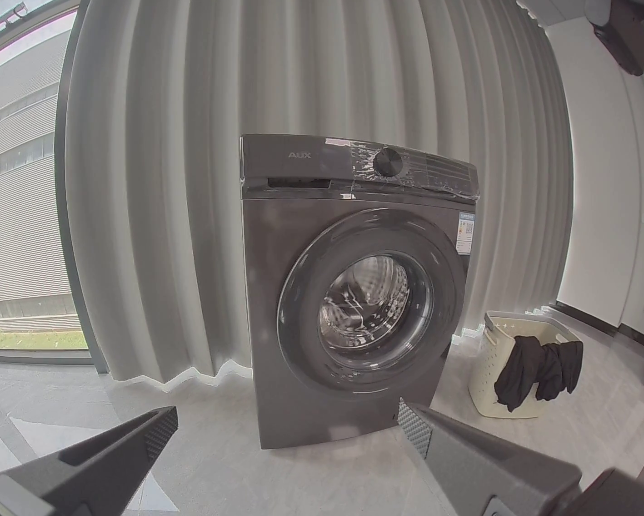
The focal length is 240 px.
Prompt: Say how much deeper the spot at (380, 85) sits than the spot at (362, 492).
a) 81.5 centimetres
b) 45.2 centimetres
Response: b

